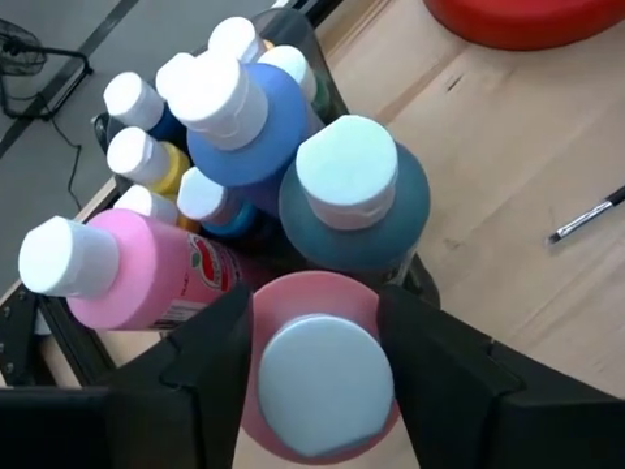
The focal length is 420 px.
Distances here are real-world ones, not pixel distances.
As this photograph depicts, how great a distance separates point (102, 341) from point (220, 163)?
0.240m

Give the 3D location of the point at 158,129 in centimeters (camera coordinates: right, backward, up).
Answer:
(-8.6, -23.0, 5.9)

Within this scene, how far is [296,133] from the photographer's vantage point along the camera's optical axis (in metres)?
0.148

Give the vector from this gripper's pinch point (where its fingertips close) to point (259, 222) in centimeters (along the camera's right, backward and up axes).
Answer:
(-2.8, -10.3, 2.6)

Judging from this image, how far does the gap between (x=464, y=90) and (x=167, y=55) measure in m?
1.396

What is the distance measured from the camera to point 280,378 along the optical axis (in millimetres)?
84

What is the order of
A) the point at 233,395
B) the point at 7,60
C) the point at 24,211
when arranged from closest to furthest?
the point at 233,395 < the point at 7,60 < the point at 24,211

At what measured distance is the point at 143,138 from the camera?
0.706 ft

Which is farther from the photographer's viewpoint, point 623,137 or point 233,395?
point 623,137

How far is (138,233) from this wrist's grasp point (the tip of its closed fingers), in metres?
0.089

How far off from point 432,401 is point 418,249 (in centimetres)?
19.6

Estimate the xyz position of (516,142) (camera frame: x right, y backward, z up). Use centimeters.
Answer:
(12.2, -26.4, 5.5)

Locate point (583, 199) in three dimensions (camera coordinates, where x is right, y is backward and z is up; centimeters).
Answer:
(15.2, -24.9, 1.9)

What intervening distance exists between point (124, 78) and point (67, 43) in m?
1.735

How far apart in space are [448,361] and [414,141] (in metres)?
0.228

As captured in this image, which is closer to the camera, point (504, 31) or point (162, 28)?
point (504, 31)

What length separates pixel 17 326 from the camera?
0.312 meters

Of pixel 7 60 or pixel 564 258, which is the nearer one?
pixel 564 258

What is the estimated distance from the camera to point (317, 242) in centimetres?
14.2

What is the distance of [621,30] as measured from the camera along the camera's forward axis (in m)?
0.260

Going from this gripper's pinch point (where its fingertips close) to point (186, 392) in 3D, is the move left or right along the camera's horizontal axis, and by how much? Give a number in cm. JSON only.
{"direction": "left", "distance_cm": 1.9}

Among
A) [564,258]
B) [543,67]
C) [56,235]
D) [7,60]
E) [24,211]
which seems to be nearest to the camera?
[56,235]

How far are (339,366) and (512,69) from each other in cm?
25.7

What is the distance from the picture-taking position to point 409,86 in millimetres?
288

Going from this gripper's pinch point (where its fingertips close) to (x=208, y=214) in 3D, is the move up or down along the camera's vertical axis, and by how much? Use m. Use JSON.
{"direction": "up", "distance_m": 0.029}

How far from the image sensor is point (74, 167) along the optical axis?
144.7cm

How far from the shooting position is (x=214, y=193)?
7.58 inches
